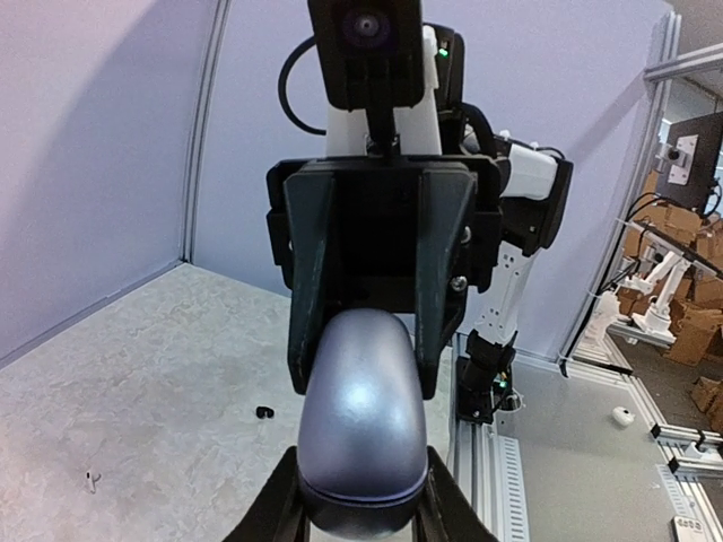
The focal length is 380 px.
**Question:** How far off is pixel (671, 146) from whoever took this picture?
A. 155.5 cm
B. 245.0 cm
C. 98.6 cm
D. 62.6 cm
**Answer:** D

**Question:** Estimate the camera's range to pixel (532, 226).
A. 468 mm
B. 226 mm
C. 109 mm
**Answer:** A

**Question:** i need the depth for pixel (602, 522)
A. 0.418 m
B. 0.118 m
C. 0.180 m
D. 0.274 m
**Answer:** A

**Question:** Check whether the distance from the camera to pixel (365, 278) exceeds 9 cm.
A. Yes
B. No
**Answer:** A

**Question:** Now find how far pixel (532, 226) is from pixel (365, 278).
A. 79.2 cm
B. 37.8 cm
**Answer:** B

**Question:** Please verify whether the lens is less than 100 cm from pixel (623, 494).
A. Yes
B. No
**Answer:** A

